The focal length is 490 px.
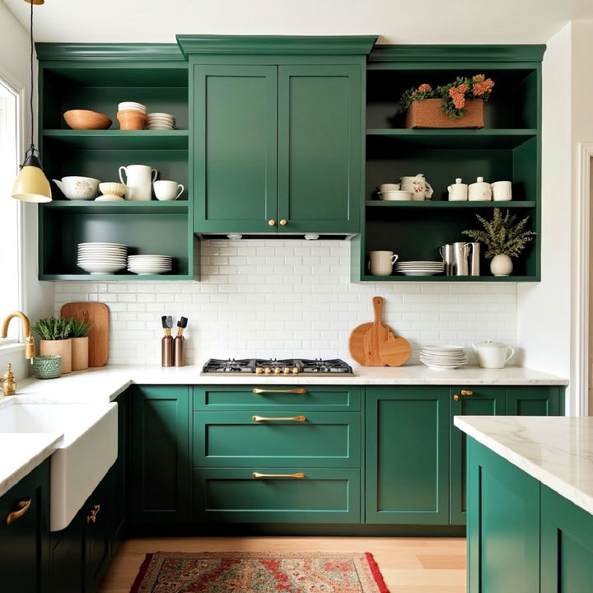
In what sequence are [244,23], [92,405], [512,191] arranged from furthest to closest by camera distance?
[512,191] > [244,23] > [92,405]

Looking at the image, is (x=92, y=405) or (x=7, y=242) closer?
(x=92, y=405)

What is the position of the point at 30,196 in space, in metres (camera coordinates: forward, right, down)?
(2.16, -1.18, -0.44)

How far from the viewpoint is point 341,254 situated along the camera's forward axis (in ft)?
10.7

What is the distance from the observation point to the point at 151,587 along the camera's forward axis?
89.4 inches

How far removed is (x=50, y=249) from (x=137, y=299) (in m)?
0.61

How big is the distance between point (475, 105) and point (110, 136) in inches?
86.0

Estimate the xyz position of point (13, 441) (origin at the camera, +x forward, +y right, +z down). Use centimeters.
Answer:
(148, -86, 44)

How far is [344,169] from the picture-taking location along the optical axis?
9.41ft

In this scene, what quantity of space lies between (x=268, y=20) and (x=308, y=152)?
0.73m

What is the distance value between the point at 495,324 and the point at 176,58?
2639 mm

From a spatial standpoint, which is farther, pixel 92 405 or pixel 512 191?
pixel 512 191

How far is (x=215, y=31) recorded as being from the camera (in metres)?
2.75

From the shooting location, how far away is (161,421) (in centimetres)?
269

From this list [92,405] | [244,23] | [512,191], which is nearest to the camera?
[92,405]

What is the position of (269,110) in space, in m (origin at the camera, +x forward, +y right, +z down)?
(2.86, -0.16, -1.09)

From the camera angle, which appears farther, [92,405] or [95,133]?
[95,133]

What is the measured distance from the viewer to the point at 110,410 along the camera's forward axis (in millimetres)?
2090

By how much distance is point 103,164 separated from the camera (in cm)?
322

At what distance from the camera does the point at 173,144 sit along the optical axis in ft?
10.2

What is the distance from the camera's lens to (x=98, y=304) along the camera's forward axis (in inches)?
126

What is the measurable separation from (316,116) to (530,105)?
135 centimetres

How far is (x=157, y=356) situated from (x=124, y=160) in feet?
4.33
